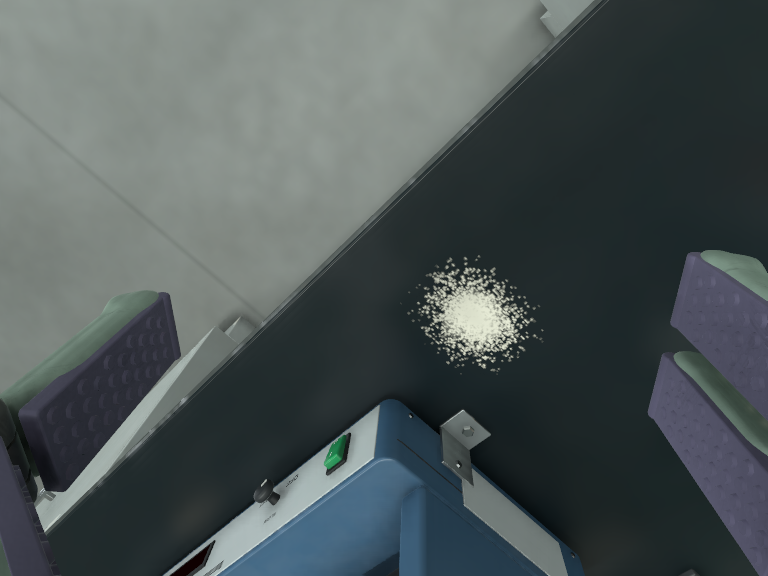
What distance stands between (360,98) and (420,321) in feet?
2.85

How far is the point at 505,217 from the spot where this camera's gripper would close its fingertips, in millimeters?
301

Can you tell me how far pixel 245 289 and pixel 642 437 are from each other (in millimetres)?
1109

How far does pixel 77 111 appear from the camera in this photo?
1.24m

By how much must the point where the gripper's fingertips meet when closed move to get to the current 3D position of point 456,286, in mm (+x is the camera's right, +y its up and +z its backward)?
(53, 12, -307)

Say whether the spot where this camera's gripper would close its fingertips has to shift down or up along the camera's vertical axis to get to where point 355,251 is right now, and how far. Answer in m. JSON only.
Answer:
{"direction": "up", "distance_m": 0.040}

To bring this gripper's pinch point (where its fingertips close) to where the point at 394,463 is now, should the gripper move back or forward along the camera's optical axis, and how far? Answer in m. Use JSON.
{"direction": "forward", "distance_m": 0.273}

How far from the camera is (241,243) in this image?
1.35 m

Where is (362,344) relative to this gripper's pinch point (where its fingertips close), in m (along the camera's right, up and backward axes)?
(-0.027, -0.040, -0.336)

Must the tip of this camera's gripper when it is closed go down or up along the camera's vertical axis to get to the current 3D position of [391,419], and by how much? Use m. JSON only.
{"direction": "down", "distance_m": 0.101}

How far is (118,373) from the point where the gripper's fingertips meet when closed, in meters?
0.07

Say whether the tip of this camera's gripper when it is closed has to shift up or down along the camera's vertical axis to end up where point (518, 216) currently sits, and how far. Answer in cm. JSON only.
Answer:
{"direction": "up", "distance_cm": 6.6}

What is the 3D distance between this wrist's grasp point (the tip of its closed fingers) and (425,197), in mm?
290

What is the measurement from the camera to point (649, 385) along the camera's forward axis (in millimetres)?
465

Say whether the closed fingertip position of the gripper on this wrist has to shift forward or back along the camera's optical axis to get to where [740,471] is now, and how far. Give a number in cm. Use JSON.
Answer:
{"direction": "back", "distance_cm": 3.2}

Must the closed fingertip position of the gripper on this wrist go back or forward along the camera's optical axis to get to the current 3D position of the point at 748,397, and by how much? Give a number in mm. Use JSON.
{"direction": "back", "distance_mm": 34}

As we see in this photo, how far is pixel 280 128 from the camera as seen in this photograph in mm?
1224

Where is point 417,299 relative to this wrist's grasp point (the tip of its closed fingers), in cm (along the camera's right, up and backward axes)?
(2.1, 0.1, -31.4)

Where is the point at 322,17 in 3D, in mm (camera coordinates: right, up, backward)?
(-132, 580, -1123)

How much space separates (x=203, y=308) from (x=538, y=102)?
1.24 m
